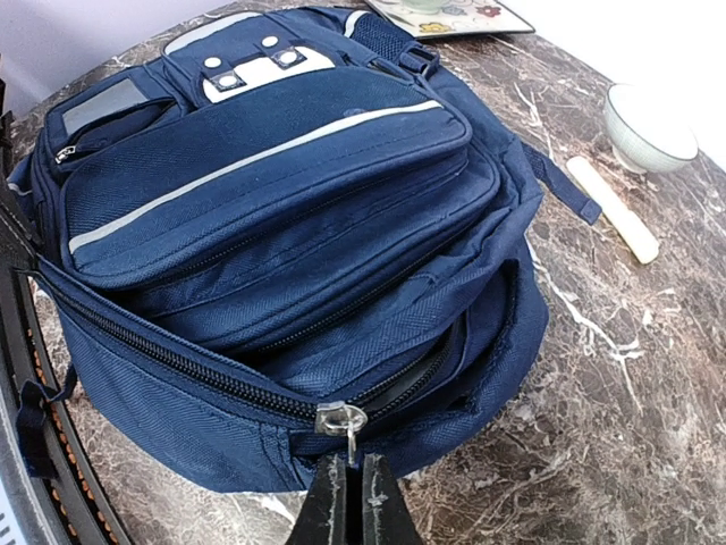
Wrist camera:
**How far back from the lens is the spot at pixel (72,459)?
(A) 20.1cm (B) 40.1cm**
A

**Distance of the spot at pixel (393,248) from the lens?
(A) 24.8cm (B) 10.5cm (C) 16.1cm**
C

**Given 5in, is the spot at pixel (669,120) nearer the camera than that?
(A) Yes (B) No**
B

